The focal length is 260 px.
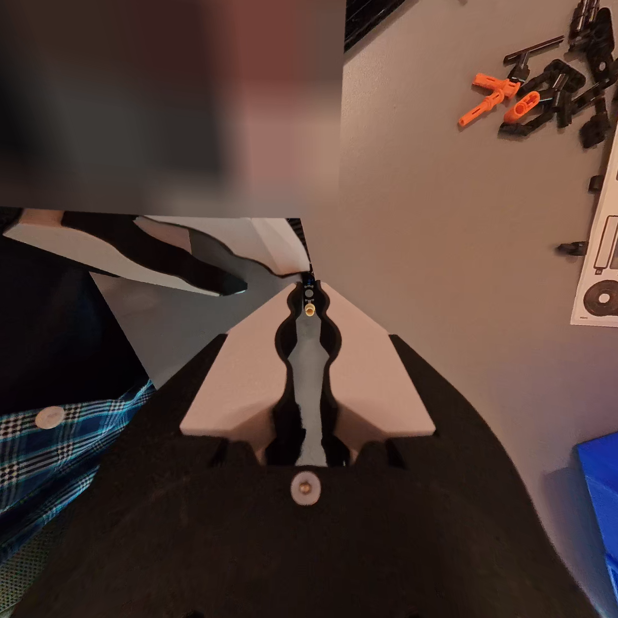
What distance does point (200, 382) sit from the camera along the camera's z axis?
0.07m

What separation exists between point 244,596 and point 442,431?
0.05 metres

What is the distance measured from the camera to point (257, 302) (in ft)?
0.57

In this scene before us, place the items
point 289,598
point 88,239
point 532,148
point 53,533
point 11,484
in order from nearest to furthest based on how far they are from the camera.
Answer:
1. point 289,598
2. point 88,239
3. point 11,484
4. point 532,148
5. point 53,533

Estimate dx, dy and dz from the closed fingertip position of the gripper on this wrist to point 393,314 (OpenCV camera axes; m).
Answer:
(0.056, 0.018, 0.021)

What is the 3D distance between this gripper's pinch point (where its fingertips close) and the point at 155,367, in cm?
12.4

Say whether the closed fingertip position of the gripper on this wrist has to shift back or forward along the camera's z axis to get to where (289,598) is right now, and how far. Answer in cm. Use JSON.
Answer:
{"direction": "back", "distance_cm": 11.5}

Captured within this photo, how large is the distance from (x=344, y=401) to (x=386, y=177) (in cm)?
14.6

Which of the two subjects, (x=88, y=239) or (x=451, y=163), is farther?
(x=451, y=163)

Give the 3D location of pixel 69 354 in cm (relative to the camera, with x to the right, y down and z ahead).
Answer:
(-15.5, 2.9, 16.7)

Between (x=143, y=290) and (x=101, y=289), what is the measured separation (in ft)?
0.09

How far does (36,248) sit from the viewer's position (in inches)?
3.78

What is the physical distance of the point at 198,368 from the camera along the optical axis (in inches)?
3.16

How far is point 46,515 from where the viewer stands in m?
0.16

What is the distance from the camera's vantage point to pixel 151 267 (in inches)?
4.50

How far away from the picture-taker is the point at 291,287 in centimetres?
12.2

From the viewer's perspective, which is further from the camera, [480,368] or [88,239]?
[480,368]

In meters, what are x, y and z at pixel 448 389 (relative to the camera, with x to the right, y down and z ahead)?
(0.040, 0.023, 0.074)

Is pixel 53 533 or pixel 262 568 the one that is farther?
pixel 53 533

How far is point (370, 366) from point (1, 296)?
194mm

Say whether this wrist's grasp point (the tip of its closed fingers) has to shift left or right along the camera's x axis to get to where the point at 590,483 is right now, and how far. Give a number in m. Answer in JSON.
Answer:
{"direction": "right", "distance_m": 0.173}

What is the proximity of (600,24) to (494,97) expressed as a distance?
6.4cm

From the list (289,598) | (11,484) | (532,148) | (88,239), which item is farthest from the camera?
(532,148)

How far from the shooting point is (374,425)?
6.5cm

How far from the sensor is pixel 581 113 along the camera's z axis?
15.4cm

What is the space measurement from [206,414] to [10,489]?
14.4 cm

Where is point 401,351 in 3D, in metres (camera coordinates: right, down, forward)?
(0.031, 0.014, 0.087)
